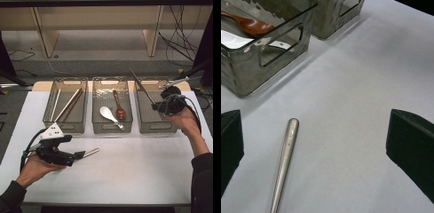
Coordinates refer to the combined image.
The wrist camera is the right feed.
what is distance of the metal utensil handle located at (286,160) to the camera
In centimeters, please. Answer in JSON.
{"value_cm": 19.9}

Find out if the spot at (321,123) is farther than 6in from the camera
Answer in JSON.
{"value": true}

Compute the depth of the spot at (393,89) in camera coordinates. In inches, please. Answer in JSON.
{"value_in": 12.2}

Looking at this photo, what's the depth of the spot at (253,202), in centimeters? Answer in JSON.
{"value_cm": 17.0}

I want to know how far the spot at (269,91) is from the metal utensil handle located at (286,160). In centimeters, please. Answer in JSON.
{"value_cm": 9.9}

